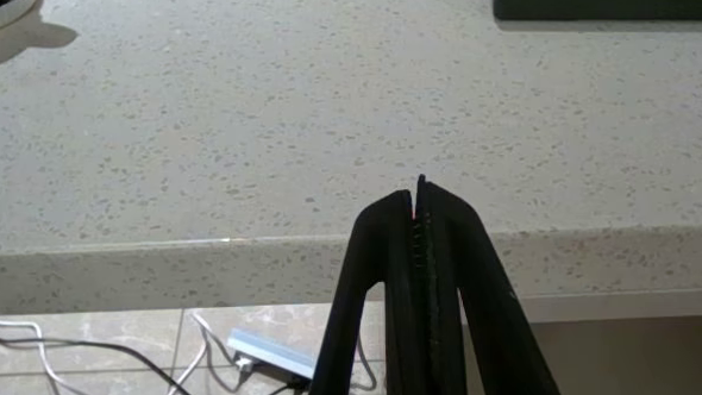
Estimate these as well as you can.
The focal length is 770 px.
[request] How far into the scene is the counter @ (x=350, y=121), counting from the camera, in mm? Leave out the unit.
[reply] 370
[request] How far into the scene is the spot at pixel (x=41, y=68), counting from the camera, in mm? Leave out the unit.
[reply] 423
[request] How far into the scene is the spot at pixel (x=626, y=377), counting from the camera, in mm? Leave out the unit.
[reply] 730
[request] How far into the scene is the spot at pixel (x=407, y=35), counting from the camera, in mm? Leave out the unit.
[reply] 433
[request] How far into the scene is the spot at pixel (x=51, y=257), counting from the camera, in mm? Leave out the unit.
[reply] 295
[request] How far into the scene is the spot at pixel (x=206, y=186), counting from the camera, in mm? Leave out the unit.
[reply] 336
